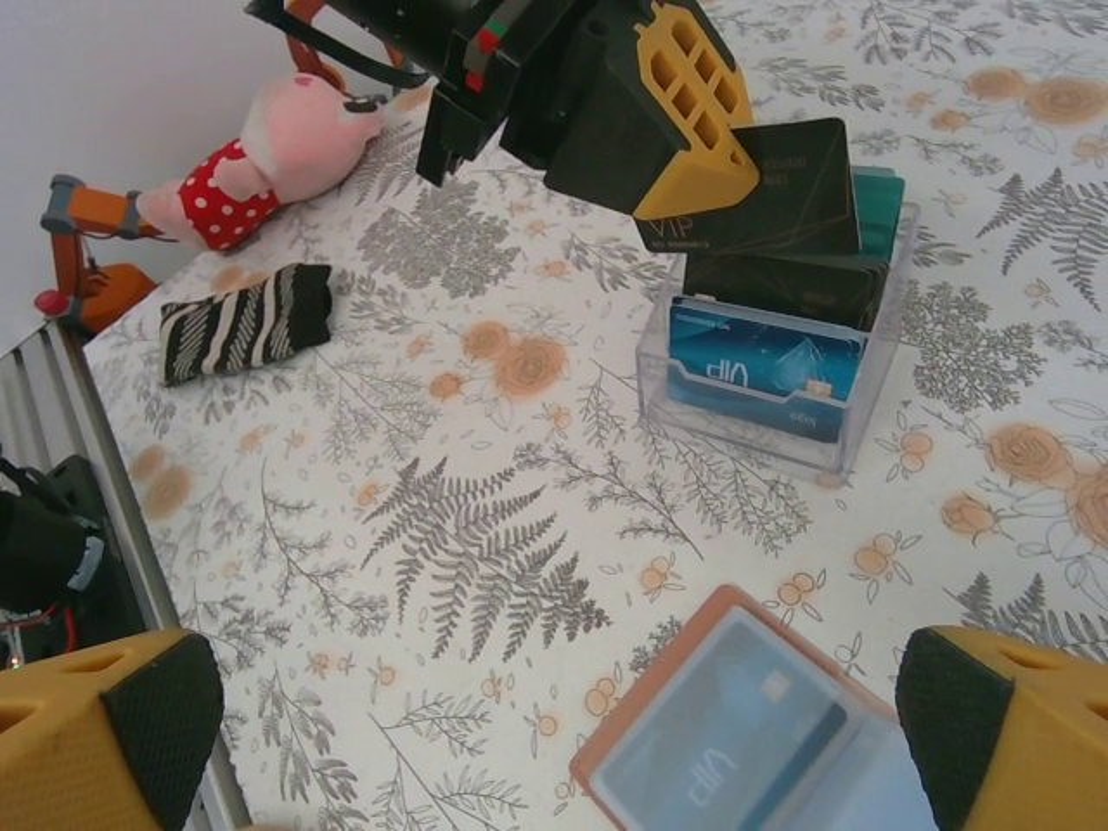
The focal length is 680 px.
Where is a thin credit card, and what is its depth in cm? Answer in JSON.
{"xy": [798, 212], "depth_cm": 23.3}
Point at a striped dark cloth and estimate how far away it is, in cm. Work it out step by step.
Location: (260, 324)
Endpoints: (161, 352), (331, 298)
Size in pixels = √((331 - 161)² + (352 - 298)²) = 178 px
Physical size ≈ 14.0 cm
Depth = focal length · physical size / size in pixels = 680 · 14.0 / 178 = 53.5 cm
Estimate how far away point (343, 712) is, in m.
0.336
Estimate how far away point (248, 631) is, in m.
0.380
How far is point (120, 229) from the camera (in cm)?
63.8
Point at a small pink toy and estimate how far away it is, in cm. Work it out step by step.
Location: (305, 134)
Endpoints: (181, 238), (347, 97)
Size in pixels = √((347 - 181)² + (238 - 97)²) = 218 px
Physical size ≈ 17.9 cm
Depth = focal length · physical size / size in pixels = 680 · 17.9 / 218 = 55.8 cm
